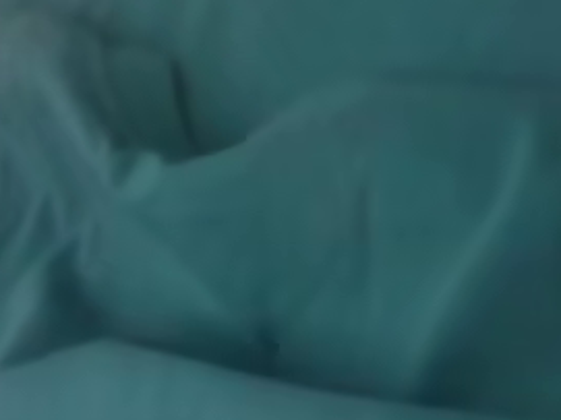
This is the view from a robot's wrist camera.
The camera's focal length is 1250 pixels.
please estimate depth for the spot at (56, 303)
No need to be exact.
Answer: 43cm
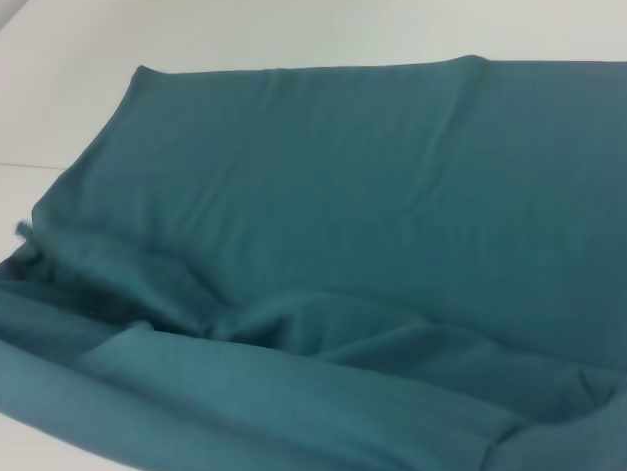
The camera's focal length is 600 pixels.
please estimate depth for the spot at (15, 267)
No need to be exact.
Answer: 56cm
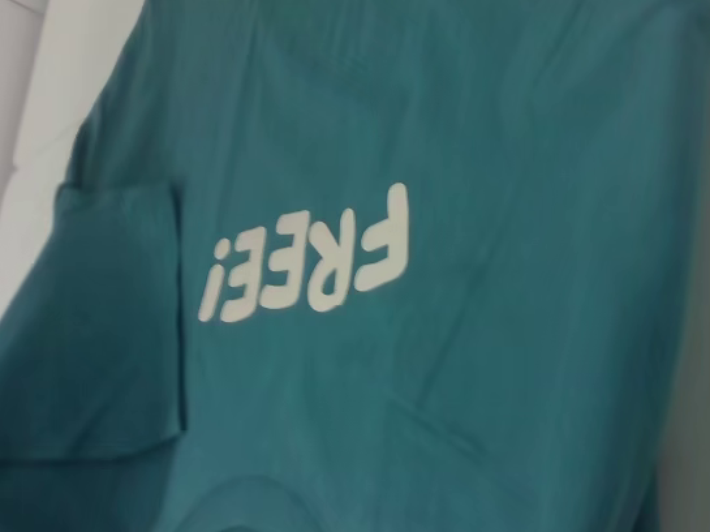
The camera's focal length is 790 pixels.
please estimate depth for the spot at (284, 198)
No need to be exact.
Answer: 45cm
